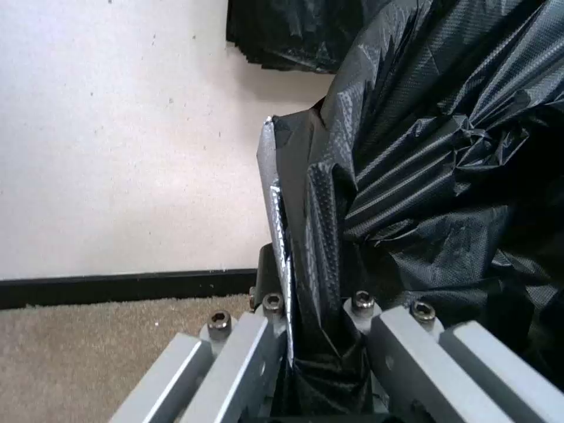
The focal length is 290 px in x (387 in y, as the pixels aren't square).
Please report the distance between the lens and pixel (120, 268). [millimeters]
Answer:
It's roughly 556mm from the lens.
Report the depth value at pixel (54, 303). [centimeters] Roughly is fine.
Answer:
Roughly 55cm from the viewpoint.
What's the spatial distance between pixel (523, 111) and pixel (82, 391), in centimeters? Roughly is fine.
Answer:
They're about 62cm apart.
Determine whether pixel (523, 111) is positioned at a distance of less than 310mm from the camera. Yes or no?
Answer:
yes
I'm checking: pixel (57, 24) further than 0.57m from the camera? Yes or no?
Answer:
no
